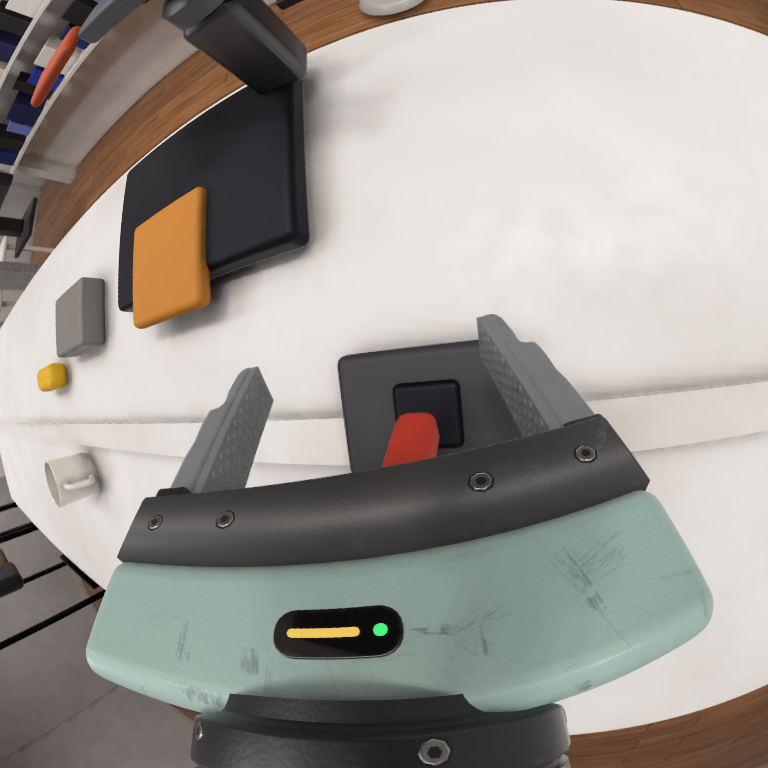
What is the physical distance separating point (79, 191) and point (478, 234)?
3751mm

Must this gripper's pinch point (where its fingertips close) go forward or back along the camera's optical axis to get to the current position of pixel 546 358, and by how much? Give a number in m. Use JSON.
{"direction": "back", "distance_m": 0.046}

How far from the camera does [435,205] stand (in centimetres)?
25.3

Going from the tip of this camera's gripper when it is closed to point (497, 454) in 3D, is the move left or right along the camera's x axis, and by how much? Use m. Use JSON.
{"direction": "right", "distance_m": 0.028}

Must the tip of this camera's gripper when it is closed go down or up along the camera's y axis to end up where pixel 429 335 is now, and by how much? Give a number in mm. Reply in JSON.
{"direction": "up", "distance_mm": 27}

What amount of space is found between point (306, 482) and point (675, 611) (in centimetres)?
6.8

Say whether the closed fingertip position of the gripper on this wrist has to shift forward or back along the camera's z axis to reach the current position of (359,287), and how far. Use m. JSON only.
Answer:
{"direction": "forward", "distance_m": 0.130}

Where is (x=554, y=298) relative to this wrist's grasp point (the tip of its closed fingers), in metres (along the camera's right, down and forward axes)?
(0.131, -0.052, 0.079)

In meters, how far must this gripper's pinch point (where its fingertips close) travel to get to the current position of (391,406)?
0.11

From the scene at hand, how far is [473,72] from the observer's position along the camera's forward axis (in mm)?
223

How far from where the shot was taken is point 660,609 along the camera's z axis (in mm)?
30

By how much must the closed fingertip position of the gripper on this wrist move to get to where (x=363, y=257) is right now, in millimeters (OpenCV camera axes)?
(-10, -94, 126)

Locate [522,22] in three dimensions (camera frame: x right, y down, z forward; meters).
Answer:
(0.138, -0.359, 0.195)

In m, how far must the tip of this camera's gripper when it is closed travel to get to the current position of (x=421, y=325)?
0.13

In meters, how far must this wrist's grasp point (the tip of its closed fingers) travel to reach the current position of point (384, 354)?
0.10

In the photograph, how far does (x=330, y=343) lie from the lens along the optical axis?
296mm

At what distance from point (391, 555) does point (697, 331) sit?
286 mm

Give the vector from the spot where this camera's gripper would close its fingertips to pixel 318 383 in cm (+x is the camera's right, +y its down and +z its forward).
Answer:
(-5.1, 1.0, 15.1)

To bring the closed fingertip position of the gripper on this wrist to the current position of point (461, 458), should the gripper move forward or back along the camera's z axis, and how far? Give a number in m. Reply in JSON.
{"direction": "back", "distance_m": 0.088}

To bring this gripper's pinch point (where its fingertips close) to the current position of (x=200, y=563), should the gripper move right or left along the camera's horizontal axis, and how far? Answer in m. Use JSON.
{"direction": "left", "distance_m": 0.028}
